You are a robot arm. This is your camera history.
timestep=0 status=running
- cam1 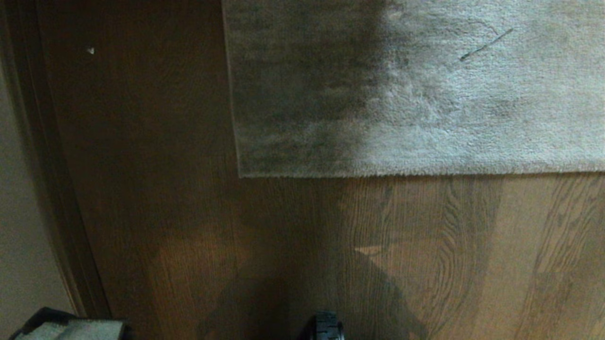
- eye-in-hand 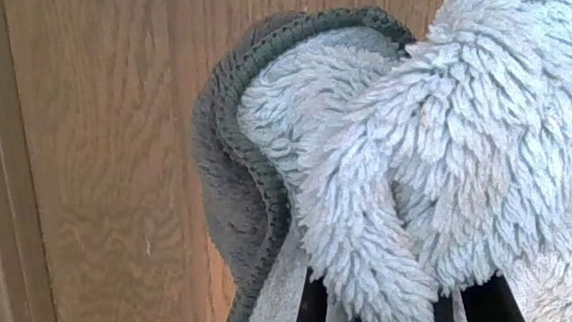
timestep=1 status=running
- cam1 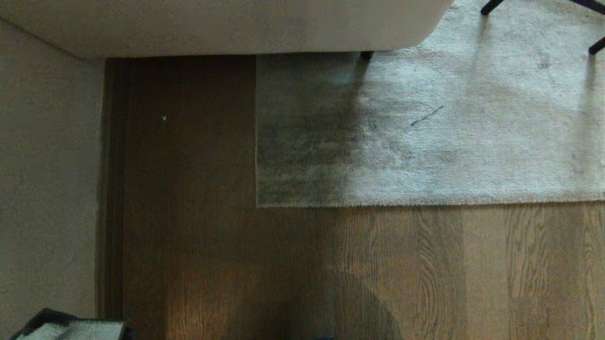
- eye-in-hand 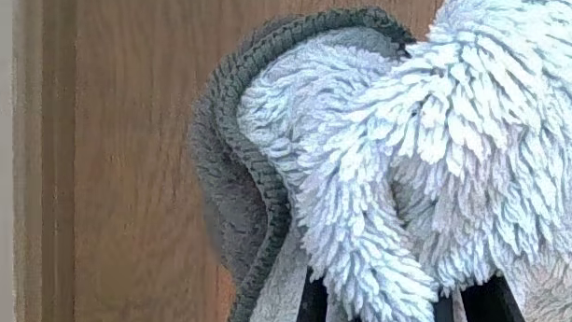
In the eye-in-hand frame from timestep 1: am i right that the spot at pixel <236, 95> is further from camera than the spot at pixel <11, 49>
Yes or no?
no
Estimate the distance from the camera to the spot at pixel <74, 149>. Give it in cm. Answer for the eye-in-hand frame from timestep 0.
The depth is 47.5 cm.
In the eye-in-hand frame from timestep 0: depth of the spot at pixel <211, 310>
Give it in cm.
Close to 51.5 cm.
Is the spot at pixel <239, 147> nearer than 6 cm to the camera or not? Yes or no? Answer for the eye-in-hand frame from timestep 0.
no
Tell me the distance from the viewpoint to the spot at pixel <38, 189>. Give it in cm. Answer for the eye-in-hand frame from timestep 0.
Looks like 48.8 cm.
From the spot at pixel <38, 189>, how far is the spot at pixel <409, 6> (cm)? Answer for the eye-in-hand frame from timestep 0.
I'd say 30.9 cm.
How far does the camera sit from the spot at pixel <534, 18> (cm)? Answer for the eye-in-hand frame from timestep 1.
9.6 cm.
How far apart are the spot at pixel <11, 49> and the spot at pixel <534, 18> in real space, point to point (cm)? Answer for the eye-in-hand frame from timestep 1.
I'd say 46.8 cm.
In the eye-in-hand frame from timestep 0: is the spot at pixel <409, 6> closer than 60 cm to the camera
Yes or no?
yes
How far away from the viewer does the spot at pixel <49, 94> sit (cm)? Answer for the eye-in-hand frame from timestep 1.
Roughly 52.7 cm.
